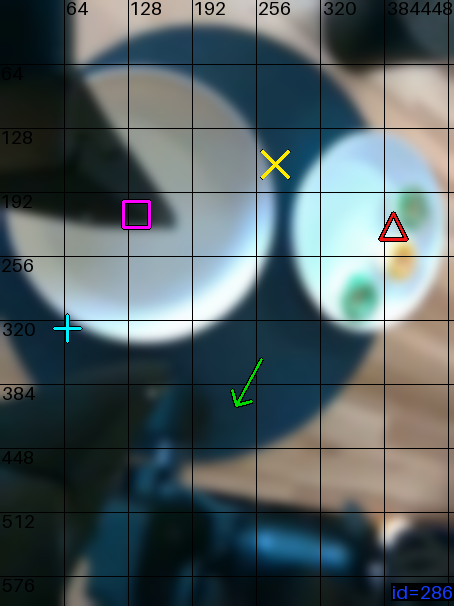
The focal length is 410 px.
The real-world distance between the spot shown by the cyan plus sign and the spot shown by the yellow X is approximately 0.227 m.
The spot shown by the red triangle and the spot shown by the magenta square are 0.407 m apart.
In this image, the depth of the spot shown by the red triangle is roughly 0.432 m.
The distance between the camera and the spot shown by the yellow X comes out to 0.364 m.
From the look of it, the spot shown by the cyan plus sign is 0.307 m from the camera.
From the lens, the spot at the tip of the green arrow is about 0.389 m away.
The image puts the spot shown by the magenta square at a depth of 0.080 m.
